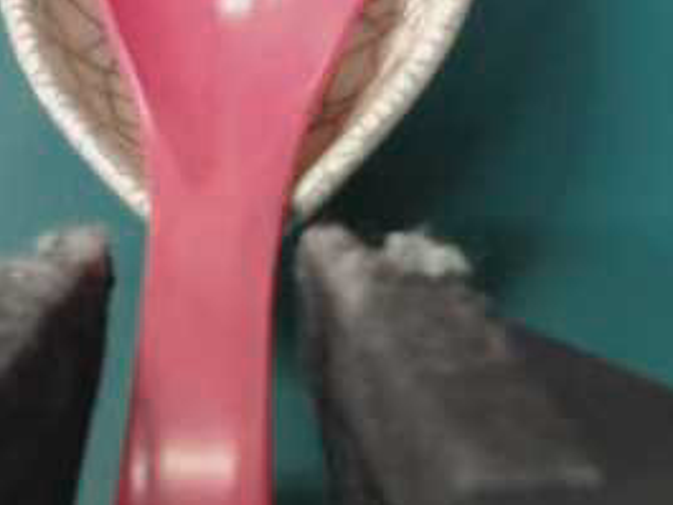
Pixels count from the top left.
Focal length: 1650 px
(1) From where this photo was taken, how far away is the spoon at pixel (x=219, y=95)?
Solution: The spoon at pixel (x=219, y=95) has a depth from the camera of 187 mm.
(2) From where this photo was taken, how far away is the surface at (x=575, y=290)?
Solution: The surface at (x=575, y=290) has a depth from the camera of 195 mm.
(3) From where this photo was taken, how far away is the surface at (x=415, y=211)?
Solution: The surface at (x=415, y=211) has a depth from the camera of 202 mm.
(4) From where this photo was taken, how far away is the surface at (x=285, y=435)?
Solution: The surface at (x=285, y=435) has a depth from the camera of 189 mm.
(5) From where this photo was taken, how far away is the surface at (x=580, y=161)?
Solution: The surface at (x=580, y=161) has a depth from the camera of 206 mm.
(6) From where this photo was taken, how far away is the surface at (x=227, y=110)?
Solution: The surface at (x=227, y=110) has a depth from the camera of 186 mm.
